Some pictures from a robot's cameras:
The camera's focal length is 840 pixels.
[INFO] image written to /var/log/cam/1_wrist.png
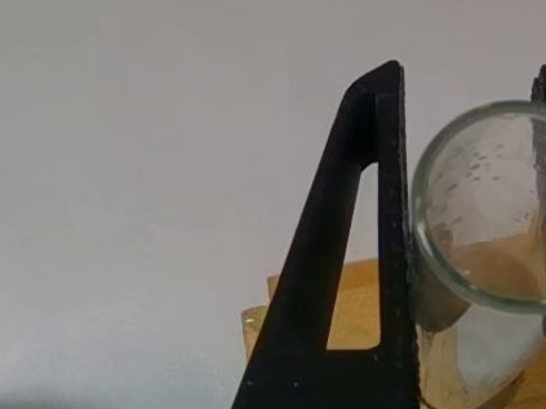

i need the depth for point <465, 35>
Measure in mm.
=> 293 millimetres
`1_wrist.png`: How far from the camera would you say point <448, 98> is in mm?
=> 284 millimetres
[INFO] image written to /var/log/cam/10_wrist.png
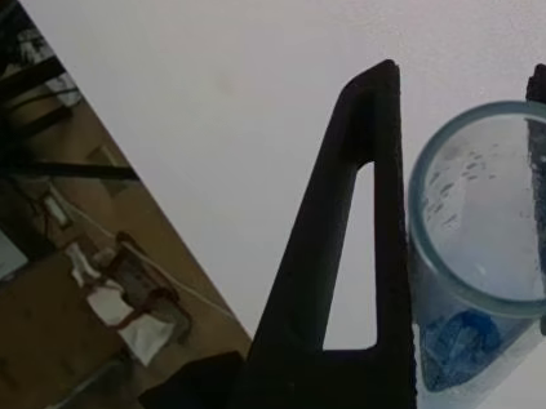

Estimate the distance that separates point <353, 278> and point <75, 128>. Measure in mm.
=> 1935 millimetres
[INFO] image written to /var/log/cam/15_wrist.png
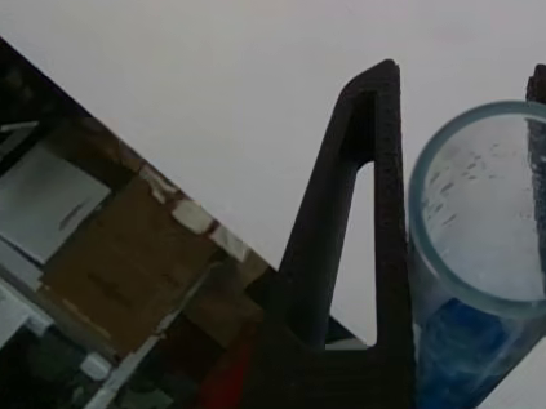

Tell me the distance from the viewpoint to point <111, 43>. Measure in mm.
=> 390 millimetres
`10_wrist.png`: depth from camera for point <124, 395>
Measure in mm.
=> 3004 millimetres
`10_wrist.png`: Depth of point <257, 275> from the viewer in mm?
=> 442 millimetres
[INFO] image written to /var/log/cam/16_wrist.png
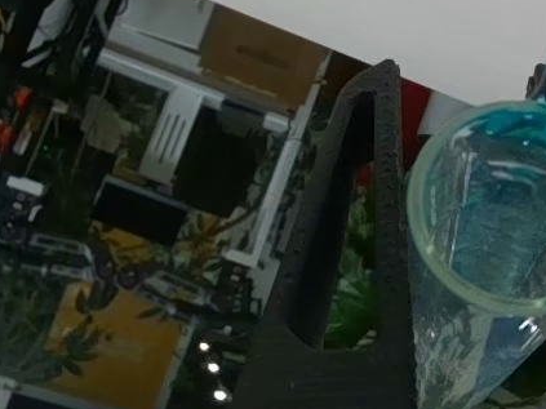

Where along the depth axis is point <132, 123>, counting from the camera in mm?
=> 2884 millimetres
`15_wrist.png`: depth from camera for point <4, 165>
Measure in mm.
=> 2519 millimetres
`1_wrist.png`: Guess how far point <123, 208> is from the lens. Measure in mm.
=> 288 millimetres
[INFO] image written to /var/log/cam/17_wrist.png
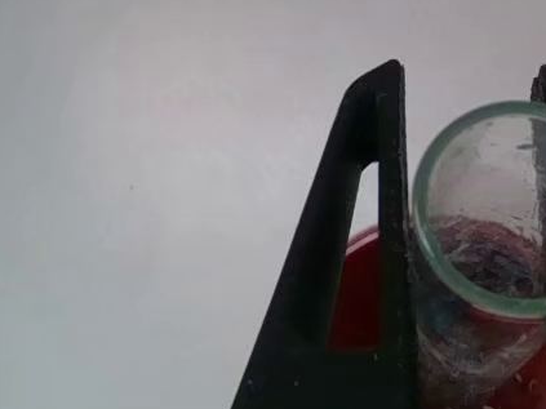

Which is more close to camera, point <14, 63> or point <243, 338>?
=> point <243, 338>
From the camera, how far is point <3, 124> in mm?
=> 370 millimetres
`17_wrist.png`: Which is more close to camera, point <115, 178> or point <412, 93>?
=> point <412, 93>
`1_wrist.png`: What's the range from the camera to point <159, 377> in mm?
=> 265 millimetres
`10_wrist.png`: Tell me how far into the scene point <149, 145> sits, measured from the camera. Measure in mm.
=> 449 millimetres
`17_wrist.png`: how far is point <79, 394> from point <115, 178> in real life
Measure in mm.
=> 83 millimetres
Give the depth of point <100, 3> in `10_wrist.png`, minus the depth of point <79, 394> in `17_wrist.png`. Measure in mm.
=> 73 millimetres
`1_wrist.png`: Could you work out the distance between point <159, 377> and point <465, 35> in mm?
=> 155 millimetres
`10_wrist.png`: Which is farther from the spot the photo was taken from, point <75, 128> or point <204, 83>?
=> point <75, 128>
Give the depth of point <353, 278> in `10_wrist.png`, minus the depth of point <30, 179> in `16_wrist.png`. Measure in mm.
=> -2399 millimetres
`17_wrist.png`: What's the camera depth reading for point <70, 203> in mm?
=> 352 millimetres
